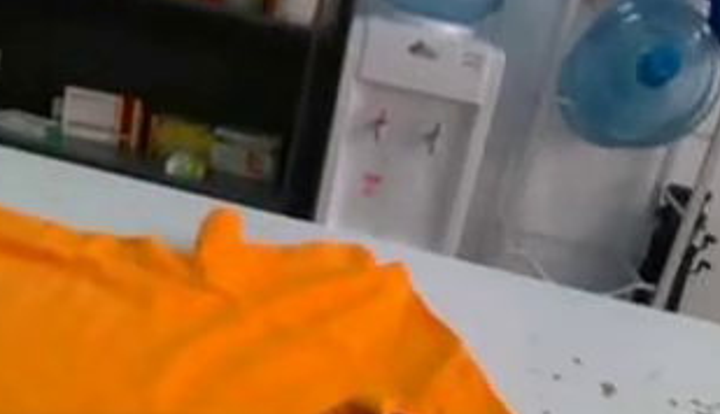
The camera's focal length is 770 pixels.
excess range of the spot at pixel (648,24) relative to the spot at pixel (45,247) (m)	1.00
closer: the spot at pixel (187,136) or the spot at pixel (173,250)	spot at pixel (173,250)
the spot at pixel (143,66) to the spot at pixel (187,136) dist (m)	0.21
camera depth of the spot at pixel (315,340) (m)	0.42
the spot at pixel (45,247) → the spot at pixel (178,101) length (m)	1.48
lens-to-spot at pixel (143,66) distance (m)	1.86
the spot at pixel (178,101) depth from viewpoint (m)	1.87
